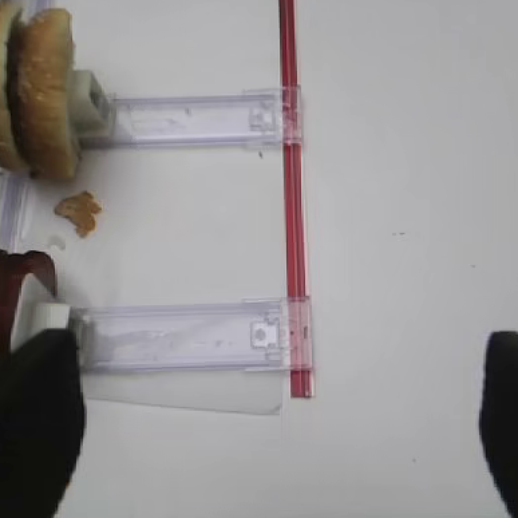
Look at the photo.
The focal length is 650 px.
Question: Checking: how far is the bun located at (48, 141) from my camera right now?
Answer: Roughly 331 millimetres from the viewpoint.

Question: From the wrist camera, does the small orange-brown crumb located at (79, 208) show up left or right of the gripper?
Answer: Going by the photo, left.

Question: gripper has to go left to reach the bun located at (48, 141)?
Answer: Yes

